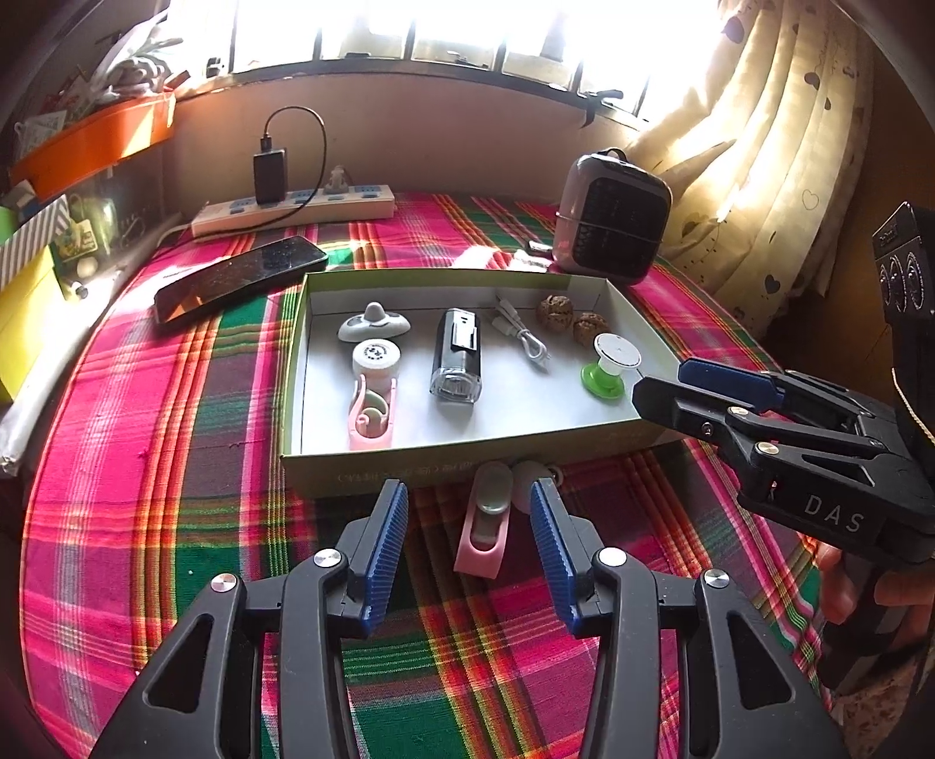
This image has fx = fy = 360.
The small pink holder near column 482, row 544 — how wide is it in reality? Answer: 17 mm
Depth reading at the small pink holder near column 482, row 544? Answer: 135 mm
